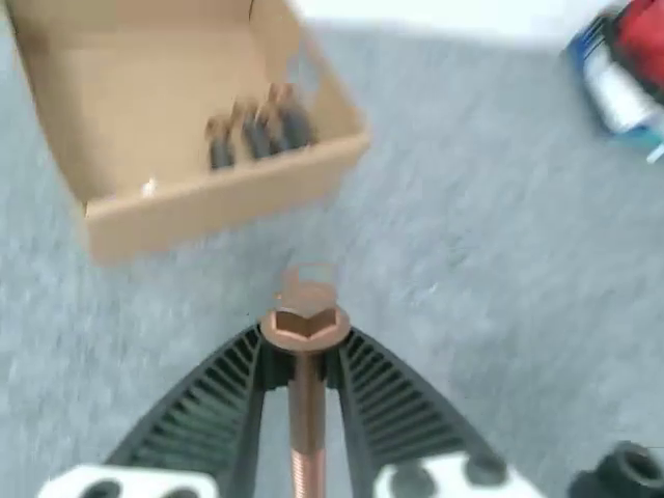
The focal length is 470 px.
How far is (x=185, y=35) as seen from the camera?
1.245ft

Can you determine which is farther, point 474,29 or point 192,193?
point 474,29

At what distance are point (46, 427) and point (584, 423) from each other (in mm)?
369

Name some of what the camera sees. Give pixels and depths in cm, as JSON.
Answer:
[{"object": "copper bolt", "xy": [306, 394], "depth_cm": 12.0}]

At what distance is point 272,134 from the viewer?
0.36 meters

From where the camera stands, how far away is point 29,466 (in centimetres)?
23.9

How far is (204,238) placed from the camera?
1.057 feet

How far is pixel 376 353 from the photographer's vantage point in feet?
0.34

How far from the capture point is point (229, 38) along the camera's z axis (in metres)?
0.39

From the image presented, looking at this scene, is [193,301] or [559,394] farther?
[559,394]

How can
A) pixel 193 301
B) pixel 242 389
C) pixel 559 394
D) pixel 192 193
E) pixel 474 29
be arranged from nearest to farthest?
pixel 242 389 → pixel 192 193 → pixel 193 301 → pixel 559 394 → pixel 474 29

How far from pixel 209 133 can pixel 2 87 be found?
0.451 feet

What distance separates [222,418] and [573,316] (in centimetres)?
39.1

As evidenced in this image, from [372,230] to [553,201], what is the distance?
203 millimetres

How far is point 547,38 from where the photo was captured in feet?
1.89

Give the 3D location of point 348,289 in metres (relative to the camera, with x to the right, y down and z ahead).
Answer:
(0.013, 0.030, 0.343)

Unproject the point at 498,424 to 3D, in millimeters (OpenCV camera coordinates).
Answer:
(121, 127, 340)

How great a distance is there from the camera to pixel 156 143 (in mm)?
336
